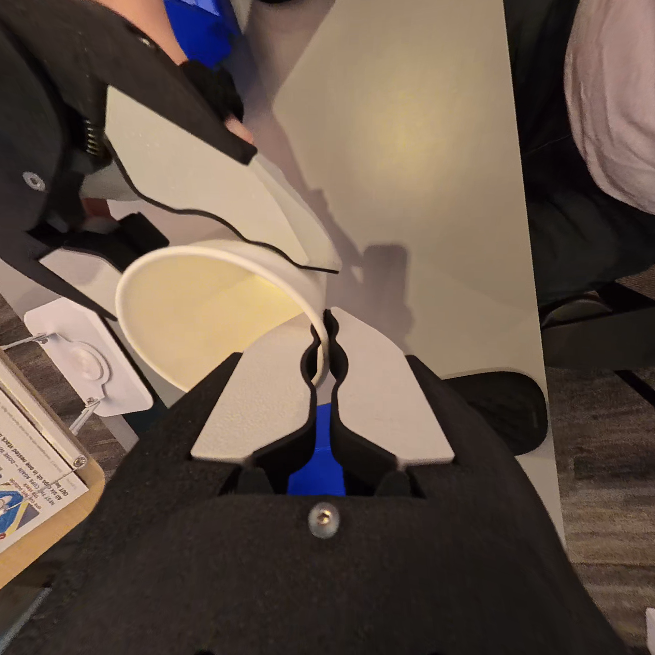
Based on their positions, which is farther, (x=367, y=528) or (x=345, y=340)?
(x=345, y=340)

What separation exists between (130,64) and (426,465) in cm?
12.6

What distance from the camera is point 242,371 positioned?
3.46 inches

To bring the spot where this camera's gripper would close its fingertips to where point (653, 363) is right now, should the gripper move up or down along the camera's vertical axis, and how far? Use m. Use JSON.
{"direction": "down", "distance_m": 0.060}

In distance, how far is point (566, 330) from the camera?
0.40 m

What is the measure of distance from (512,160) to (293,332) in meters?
0.28

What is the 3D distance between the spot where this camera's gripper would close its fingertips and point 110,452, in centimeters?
254.8

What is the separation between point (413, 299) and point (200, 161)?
10.76 inches

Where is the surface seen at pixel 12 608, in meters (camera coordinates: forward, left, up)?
(3.251, 3.731, -3.327)

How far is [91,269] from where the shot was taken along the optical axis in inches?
4.72

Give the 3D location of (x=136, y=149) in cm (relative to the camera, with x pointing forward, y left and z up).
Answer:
(8.7, 6.0, 5.6)

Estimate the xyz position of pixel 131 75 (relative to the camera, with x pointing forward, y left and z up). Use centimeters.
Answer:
(7.4, 5.3, 6.8)

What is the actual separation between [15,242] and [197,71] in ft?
0.32

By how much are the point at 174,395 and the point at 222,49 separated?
467mm

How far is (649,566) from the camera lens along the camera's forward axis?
4.440 feet

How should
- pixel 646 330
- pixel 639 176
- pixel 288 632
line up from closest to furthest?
pixel 288 632, pixel 639 176, pixel 646 330

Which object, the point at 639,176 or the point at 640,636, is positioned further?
the point at 640,636

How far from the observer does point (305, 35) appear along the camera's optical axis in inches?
9.67

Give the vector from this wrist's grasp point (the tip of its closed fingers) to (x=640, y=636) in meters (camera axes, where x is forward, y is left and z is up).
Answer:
(1.429, -1.791, -1.775)

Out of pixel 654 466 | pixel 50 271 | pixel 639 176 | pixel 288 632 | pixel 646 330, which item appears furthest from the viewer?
pixel 654 466

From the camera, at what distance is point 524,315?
30.3 centimetres

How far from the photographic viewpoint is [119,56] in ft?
0.24

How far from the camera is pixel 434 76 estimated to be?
0.24 meters

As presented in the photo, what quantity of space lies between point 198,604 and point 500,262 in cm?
33.5

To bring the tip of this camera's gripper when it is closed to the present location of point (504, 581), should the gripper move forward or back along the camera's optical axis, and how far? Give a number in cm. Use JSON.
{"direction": "back", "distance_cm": 10.2}

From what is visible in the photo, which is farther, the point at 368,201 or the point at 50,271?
the point at 368,201

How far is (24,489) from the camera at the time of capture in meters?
0.33
